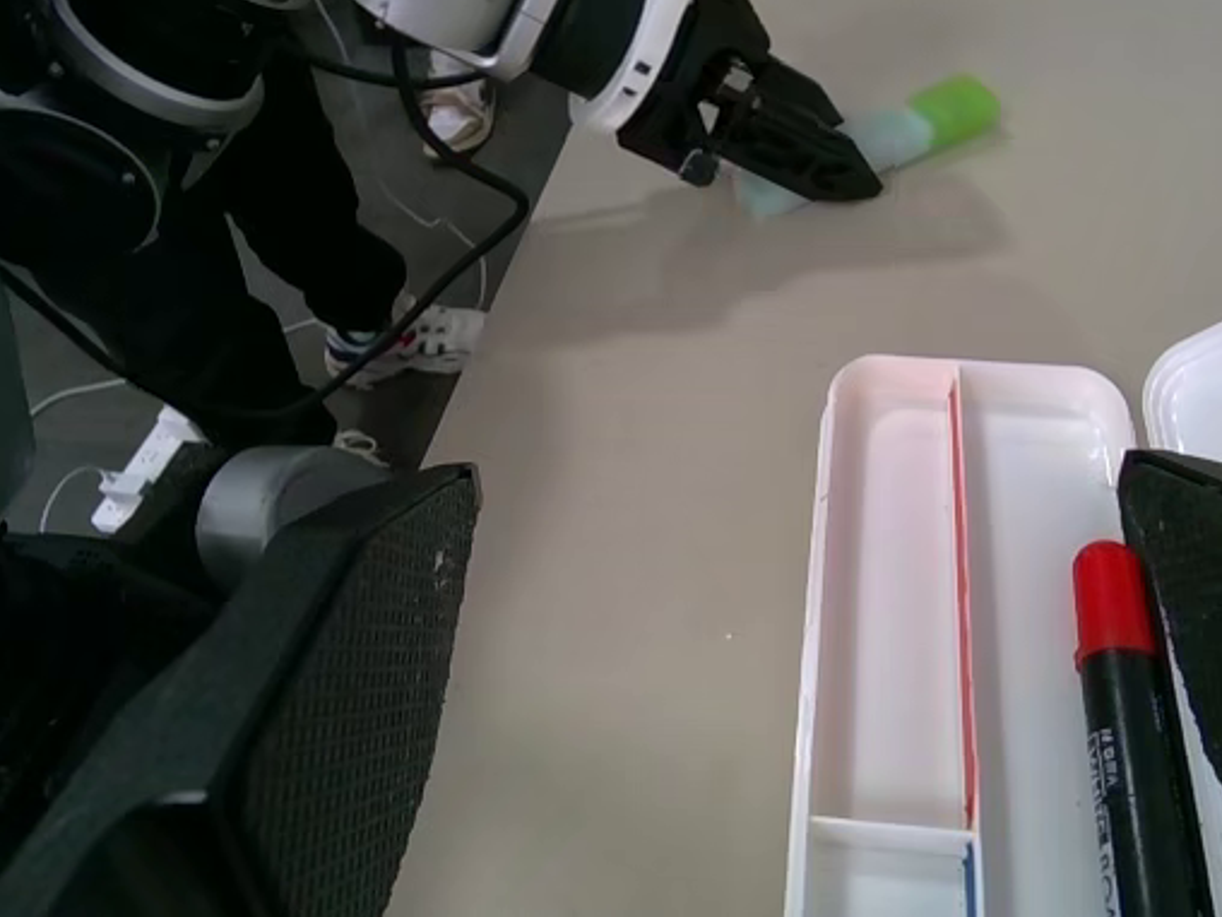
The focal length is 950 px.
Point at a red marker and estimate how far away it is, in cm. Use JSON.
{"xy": [1139, 829], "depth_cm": 19.8}
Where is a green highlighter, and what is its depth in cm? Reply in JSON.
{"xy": [958, 109], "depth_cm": 36.7}
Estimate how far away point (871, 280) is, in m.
0.326
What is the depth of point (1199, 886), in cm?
19.2
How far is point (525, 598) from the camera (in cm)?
26.8
